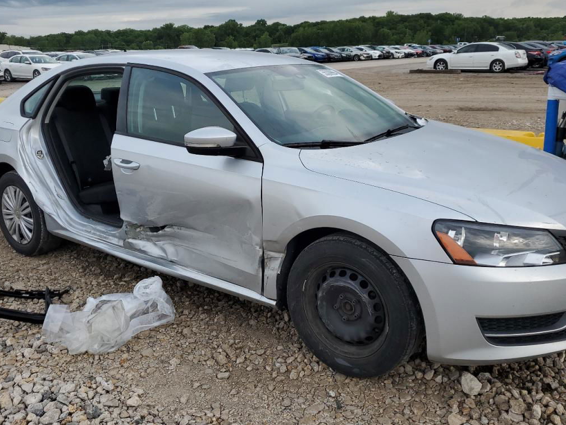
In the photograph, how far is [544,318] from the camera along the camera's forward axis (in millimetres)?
2645

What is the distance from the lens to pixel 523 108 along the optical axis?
538 inches

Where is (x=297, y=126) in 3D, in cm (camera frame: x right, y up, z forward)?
(8, 51, 341)

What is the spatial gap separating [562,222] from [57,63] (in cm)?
2867

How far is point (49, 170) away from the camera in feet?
14.9

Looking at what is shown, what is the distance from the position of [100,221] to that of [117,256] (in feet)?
1.40

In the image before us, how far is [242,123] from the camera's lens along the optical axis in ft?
10.9

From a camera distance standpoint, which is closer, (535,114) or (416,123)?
(416,123)

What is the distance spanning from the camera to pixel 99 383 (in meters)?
3.15

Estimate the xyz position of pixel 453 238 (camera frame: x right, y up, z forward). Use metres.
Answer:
(0.75, -0.11, 2.57)

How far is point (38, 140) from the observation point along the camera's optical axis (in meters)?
4.58

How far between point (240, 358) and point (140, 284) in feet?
3.11

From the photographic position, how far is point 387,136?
3.56 metres

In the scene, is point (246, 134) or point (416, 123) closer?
point (246, 134)

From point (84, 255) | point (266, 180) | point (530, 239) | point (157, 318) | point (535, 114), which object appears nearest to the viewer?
point (530, 239)

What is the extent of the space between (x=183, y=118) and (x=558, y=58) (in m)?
3.84

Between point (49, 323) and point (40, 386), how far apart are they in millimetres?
512

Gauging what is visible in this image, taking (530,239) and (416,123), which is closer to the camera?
(530,239)

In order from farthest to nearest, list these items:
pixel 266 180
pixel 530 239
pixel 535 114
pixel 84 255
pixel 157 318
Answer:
pixel 535 114 > pixel 84 255 > pixel 157 318 > pixel 266 180 > pixel 530 239

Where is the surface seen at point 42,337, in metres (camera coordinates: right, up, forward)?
(-1.47, -0.76, 3.61)

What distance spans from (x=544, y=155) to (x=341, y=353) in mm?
1822

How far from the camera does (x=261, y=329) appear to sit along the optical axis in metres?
3.66

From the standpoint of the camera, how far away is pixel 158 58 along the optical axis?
153 inches
